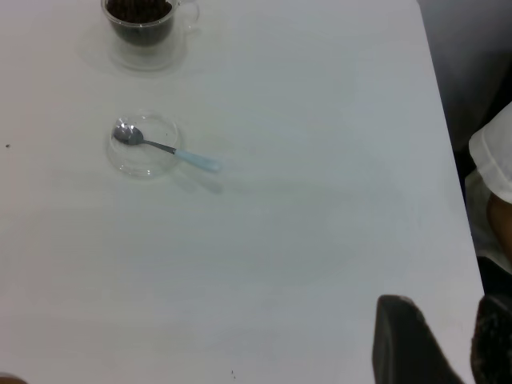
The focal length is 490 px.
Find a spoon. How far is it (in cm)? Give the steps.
Location: (126, 134)
Edges: (114, 128), (215, 171)
Size in the image = √((215 - 114)² + (171 - 128)²) = 110 px
Actual size ≈ 12.6 cm
Distance from the camera = focal length × actual size / size in the image = 490 × 12.6 / 110 = 56.1 cm
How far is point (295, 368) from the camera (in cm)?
44.7
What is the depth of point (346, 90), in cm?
62.6
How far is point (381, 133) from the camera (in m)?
0.59
